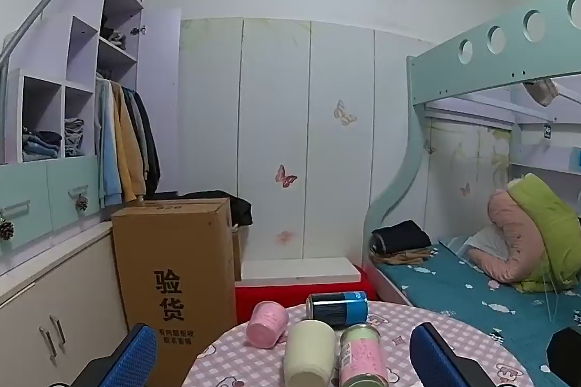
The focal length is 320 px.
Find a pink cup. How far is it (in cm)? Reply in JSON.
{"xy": [269, 319], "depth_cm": 54.6}
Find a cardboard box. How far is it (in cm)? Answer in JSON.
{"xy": [173, 248], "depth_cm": 114.6}
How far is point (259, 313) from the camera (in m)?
0.558
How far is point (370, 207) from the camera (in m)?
1.913
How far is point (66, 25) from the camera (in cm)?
80.3
